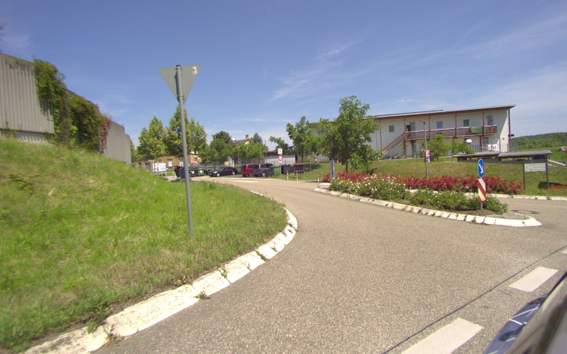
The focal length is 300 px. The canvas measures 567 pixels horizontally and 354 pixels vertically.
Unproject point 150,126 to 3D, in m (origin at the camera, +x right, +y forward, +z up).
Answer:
(-16.68, 37.07, 6.18)

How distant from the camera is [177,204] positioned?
9.80 meters

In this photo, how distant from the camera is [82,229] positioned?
5991mm

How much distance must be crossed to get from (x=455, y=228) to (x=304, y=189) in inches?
473

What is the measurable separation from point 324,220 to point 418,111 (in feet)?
139

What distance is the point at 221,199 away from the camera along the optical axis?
11912 millimetres

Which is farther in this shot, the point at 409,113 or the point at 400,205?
the point at 409,113

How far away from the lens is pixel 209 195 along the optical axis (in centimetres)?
1456

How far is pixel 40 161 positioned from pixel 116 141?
11.7 meters

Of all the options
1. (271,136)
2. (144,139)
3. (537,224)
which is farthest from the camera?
(271,136)

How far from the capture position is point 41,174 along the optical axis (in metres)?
8.37

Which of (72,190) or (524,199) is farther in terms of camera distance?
(524,199)

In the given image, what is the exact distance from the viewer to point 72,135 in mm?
13830

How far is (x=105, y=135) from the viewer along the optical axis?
59.1 ft

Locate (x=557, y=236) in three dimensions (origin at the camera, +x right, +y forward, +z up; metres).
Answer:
(6.54, 7.14, -1.38)

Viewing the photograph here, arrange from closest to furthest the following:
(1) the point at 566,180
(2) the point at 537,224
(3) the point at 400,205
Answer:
1. (2) the point at 537,224
2. (3) the point at 400,205
3. (1) the point at 566,180

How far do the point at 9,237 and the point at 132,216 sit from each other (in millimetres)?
2583

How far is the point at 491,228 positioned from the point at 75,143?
16.7m

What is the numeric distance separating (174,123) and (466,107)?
4055cm

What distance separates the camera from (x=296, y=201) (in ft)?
43.6

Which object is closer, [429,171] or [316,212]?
[316,212]

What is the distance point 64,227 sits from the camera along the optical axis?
5672 millimetres

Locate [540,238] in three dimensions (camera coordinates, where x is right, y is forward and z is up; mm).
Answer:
(5949, 6913, -1364)
